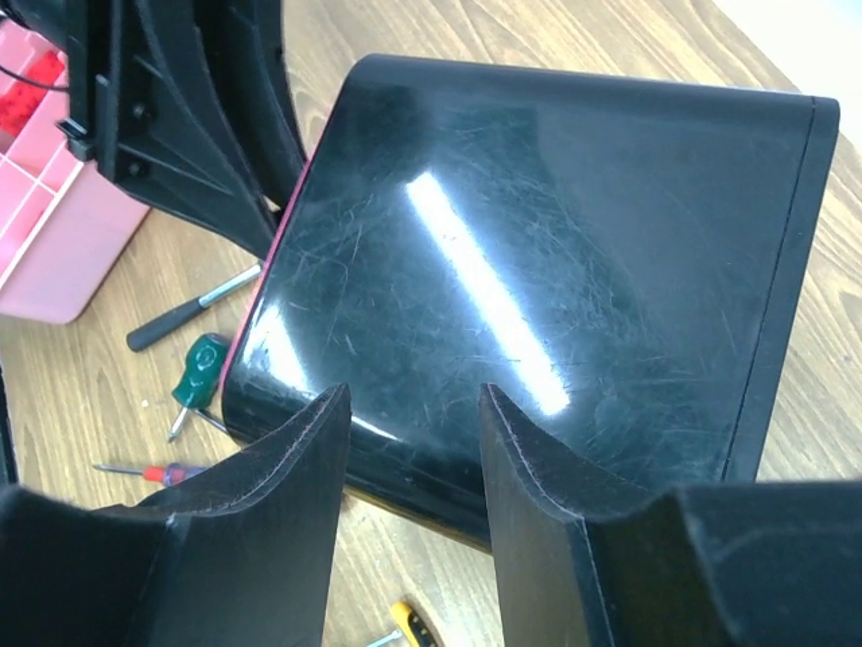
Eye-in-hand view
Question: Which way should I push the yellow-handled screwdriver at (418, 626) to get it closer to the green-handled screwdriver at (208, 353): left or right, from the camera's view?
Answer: Left

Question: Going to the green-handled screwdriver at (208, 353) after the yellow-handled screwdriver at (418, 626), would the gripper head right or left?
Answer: Left

